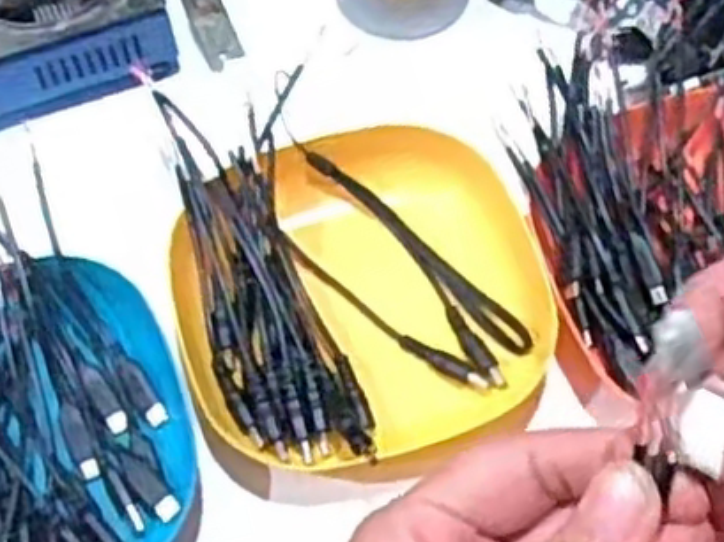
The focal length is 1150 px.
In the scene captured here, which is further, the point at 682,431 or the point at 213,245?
the point at 213,245

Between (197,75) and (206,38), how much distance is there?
23mm

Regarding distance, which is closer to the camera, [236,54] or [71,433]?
[71,433]

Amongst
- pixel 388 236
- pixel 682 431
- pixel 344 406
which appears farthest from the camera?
pixel 388 236

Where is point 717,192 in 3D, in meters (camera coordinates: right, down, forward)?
(0.144, -0.032, 0.468)

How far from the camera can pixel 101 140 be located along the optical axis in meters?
0.468

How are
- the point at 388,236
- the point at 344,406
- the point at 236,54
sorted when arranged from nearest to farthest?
the point at 344,406, the point at 388,236, the point at 236,54

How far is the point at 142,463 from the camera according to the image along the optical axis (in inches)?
16.91

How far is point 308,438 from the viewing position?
428 millimetres

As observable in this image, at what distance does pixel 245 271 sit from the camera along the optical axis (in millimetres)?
453

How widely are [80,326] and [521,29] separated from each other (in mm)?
237

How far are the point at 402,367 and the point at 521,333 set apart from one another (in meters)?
0.047

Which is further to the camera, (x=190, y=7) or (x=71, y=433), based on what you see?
(x=190, y=7)

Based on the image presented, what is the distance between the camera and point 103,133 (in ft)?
1.535

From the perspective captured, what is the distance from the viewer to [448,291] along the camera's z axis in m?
0.460

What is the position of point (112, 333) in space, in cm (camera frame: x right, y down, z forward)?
(-9.7, 2.4, 44.7)

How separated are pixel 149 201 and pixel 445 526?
0.250 meters

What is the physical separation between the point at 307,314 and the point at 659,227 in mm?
148

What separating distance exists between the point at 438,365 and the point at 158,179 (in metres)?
0.140

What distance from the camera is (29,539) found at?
406 mm

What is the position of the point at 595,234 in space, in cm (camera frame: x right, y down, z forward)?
(8.9, -1.4, 44.3)

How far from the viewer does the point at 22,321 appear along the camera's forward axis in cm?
44.4

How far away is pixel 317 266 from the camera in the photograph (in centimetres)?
46.9
